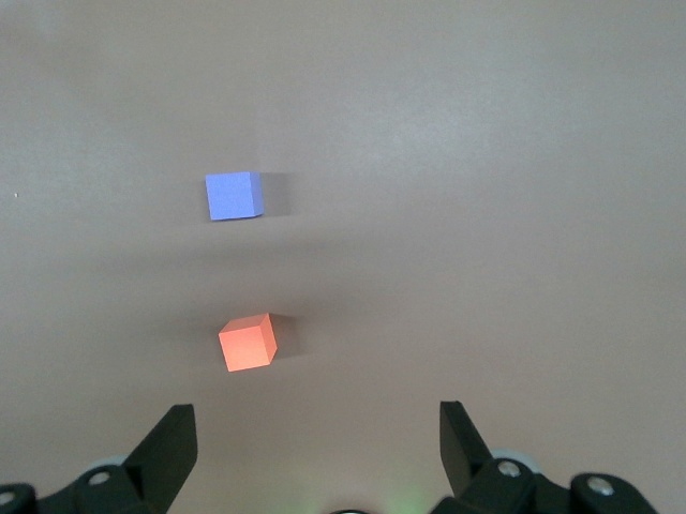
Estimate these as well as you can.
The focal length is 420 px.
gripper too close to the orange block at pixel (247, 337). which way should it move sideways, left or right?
Right
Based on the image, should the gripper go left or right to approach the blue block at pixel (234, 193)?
Left
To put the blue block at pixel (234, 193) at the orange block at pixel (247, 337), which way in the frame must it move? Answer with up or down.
Down
